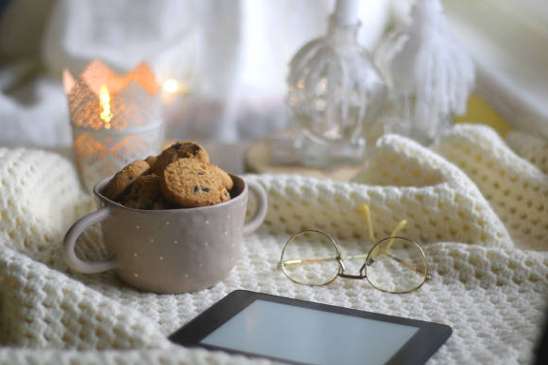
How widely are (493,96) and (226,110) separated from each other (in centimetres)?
60

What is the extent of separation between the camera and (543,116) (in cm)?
79

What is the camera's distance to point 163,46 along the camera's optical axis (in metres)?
1.33

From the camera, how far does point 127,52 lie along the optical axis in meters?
1.33

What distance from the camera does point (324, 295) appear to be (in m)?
0.58

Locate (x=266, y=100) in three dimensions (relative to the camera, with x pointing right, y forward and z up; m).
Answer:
(-0.02, 1.41, 0.18)

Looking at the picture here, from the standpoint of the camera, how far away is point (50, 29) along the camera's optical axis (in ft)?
4.33

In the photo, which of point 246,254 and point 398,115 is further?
point 398,115

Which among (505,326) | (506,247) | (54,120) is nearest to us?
(505,326)

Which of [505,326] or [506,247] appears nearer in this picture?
[505,326]

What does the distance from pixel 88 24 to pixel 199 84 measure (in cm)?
26

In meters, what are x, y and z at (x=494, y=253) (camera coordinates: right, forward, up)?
(0.20, 0.60, -0.07)

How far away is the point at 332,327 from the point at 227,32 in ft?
3.00

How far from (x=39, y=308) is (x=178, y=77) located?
0.90 metres

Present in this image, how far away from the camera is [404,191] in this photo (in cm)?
68

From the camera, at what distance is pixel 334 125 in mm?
905

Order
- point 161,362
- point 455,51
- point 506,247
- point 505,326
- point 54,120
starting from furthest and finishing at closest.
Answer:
point 54,120 > point 455,51 > point 506,247 > point 505,326 > point 161,362

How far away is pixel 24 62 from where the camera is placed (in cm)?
148

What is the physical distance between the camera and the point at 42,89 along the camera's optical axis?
1344 millimetres

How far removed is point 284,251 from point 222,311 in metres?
0.14

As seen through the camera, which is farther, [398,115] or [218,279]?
[398,115]

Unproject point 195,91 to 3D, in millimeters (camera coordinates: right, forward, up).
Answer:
(-168, 1382, 195)

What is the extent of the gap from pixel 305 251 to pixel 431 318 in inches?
6.6
